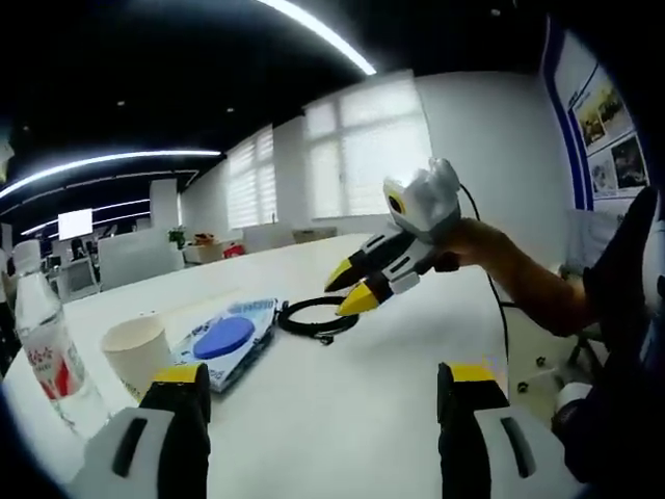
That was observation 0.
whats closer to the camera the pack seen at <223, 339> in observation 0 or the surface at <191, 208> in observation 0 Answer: The pack seen at <223, 339> in observation 0.
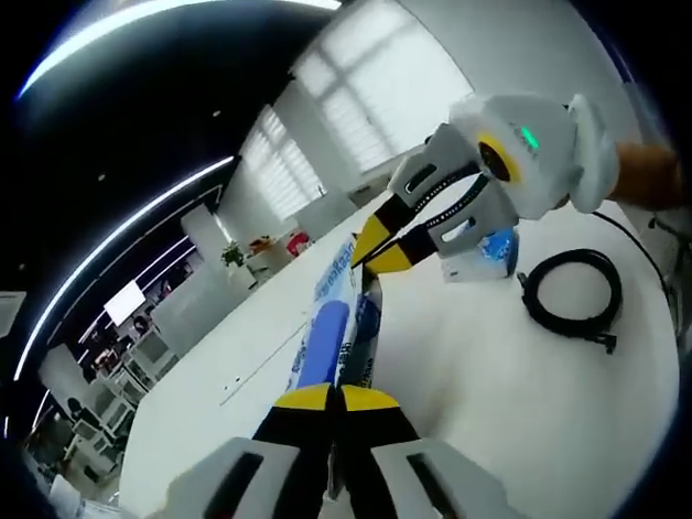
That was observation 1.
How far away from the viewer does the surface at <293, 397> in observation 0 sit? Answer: 6.8 inches.
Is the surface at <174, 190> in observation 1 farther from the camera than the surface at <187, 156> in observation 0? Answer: No.
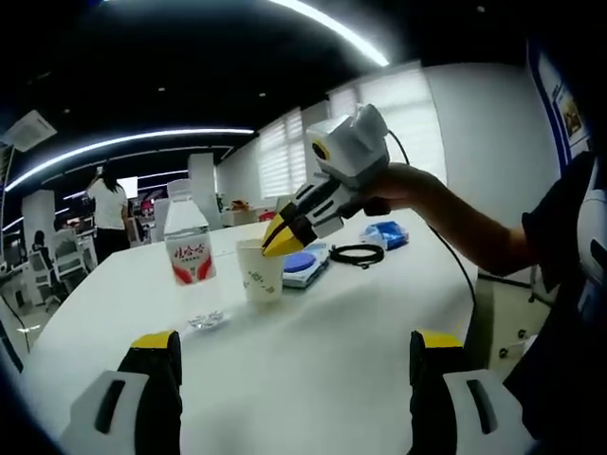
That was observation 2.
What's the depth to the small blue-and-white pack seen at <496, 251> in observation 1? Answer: 10.0 inches.
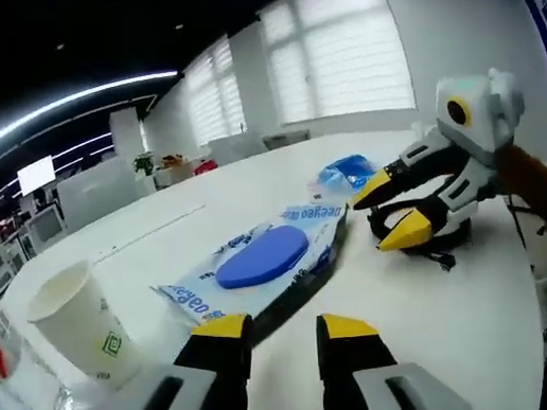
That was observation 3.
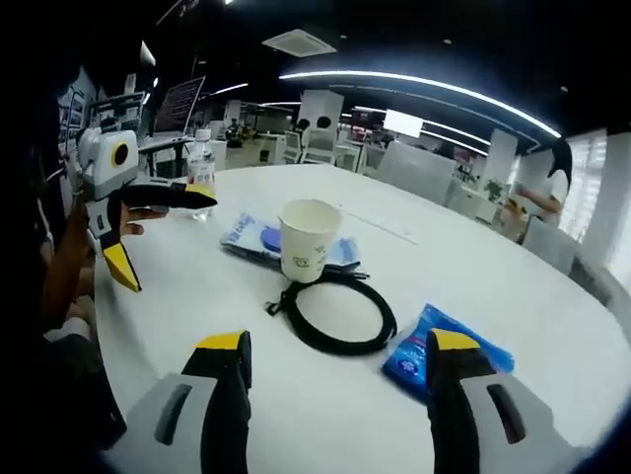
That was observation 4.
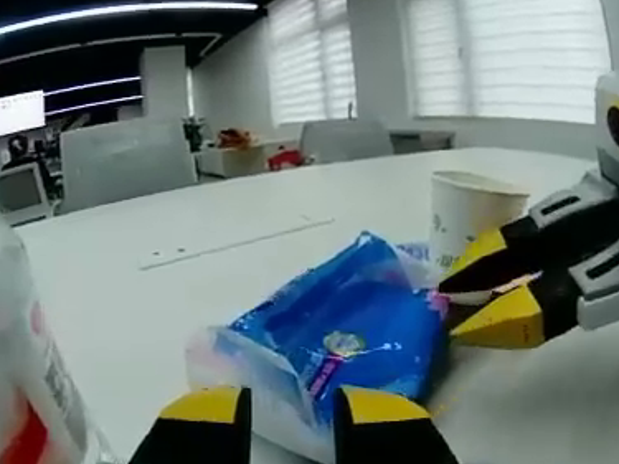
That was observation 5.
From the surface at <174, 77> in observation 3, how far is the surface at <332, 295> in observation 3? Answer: 214.2 inches.
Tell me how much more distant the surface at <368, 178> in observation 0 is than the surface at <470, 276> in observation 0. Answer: 77.3 inches.
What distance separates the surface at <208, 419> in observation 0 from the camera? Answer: 2.7 inches.
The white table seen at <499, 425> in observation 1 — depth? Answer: 4.3 inches.
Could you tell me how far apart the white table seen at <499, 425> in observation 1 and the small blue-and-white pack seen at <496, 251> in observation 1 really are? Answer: 8.3 inches.
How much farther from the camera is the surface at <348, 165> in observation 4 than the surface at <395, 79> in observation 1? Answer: 65.6 inches.
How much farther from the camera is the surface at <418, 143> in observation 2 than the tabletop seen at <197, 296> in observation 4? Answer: 67.5 inches.
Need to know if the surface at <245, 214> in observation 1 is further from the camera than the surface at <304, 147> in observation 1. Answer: Yes.
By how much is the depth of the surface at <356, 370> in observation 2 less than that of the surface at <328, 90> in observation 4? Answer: 152.6 inches.
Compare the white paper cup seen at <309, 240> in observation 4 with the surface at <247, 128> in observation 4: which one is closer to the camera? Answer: The white paper cup seen at <309, 240> in observation 4.
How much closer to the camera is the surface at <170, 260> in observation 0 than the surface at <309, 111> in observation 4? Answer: 126.9 inches.
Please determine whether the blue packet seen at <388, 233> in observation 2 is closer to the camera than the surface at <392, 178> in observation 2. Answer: No.
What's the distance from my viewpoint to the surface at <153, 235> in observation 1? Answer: 163.8 inches.
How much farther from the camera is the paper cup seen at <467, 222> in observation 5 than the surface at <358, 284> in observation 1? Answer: 1.7 inches.
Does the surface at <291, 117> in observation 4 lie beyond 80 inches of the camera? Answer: Yes.
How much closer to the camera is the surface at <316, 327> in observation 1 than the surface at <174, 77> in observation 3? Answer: 155.7 inches.
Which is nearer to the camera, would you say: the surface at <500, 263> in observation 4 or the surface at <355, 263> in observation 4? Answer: The surface at <355, 263> in observation 4.
